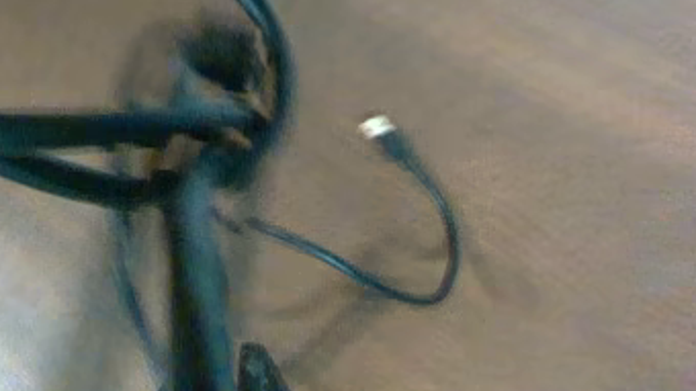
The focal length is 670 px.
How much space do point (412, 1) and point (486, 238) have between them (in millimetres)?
177

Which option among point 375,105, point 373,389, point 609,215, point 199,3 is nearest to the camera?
point 373,389

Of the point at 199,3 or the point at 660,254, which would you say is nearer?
the point at 660,254

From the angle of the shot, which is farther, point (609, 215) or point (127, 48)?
point (127, 48)

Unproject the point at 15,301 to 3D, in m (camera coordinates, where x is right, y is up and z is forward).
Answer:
(-0.215, -0.070, 0.408)

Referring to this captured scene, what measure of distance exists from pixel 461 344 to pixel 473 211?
0.079 m

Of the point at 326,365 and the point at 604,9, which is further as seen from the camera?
the point at 604,9

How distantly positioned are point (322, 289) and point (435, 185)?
3.76 inches

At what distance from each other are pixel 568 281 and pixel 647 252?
0.048 m

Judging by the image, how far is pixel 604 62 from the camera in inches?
17.98

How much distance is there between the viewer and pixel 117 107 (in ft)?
1.495

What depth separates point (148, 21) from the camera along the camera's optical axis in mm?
481

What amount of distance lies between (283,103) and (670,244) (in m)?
0.242

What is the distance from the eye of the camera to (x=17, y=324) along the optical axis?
40.3cm

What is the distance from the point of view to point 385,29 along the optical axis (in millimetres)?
471

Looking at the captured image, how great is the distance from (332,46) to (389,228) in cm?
13.8

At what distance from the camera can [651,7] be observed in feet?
1.539

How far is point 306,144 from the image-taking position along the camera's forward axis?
0.442m

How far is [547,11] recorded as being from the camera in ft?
1.547

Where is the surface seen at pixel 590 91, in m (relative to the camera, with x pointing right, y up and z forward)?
(0.151, 0.068, 0.450)

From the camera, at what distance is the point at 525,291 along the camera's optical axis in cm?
40.7

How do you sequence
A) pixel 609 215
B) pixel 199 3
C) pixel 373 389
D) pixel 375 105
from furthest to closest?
pixel 199 3
pixel 375 105
pixel 609 215
pixel 373 389

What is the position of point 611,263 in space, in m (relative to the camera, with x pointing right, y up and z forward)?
(0.145, -0.036, 0.412)
